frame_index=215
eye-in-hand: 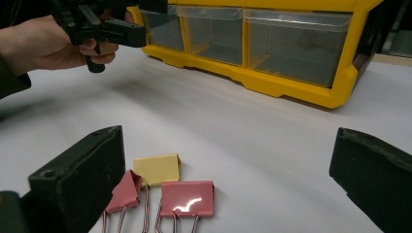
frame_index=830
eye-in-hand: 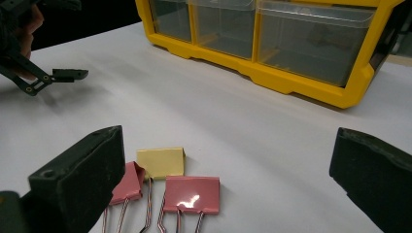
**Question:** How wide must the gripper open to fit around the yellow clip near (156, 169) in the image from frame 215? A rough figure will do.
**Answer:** 26 mm

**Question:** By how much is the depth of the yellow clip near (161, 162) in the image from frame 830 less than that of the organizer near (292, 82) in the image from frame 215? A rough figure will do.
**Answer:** 78 mm

